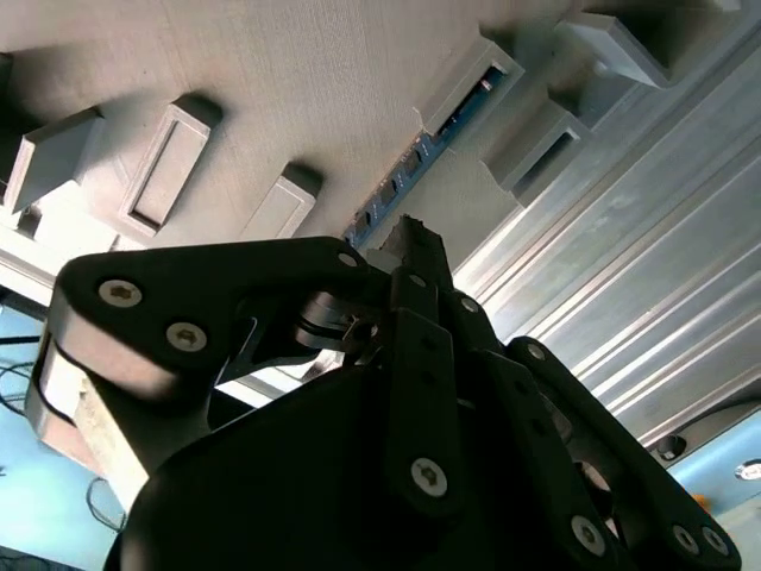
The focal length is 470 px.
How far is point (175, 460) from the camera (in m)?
0.063
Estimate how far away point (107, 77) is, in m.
0.178
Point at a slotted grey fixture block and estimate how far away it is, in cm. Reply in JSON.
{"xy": [192, 118], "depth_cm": 17.4}
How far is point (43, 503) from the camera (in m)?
1.596
